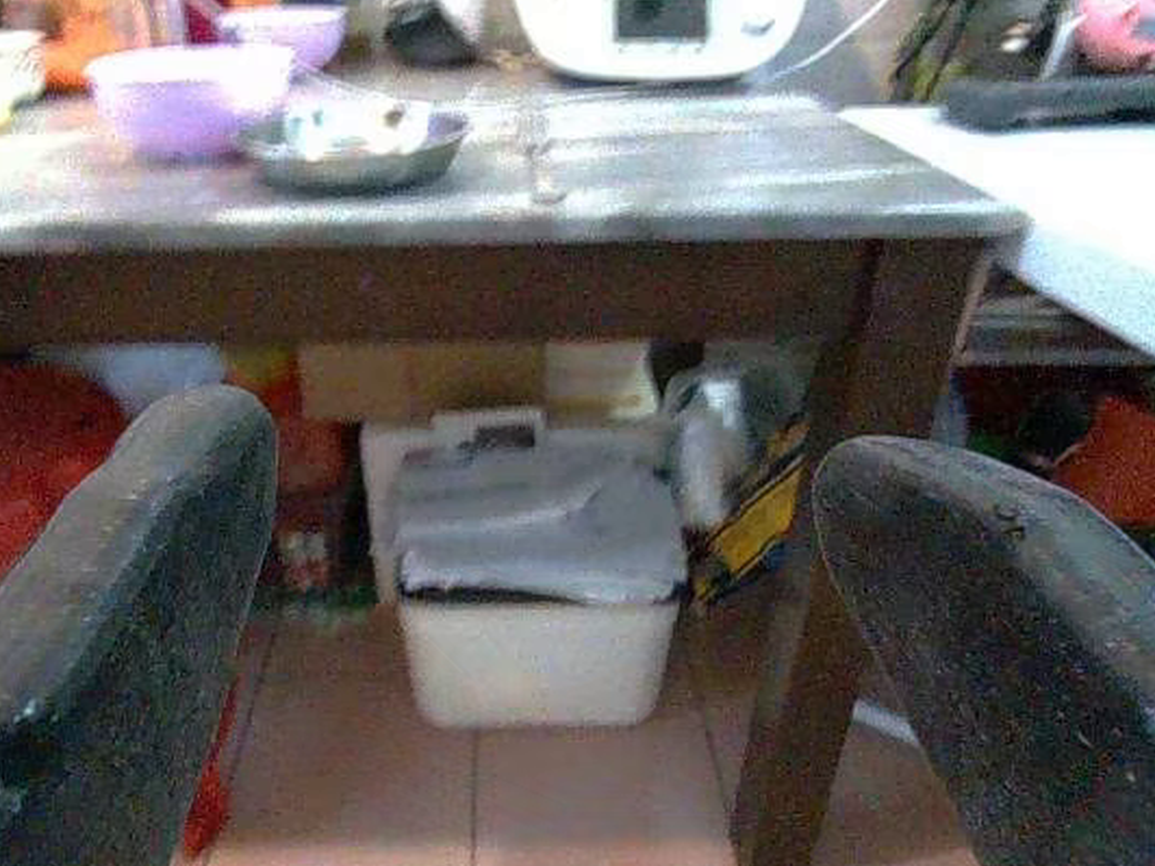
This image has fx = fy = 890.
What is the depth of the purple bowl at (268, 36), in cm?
91.3
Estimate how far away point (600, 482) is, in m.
1.02
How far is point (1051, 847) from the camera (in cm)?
6.7
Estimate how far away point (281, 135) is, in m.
0.60
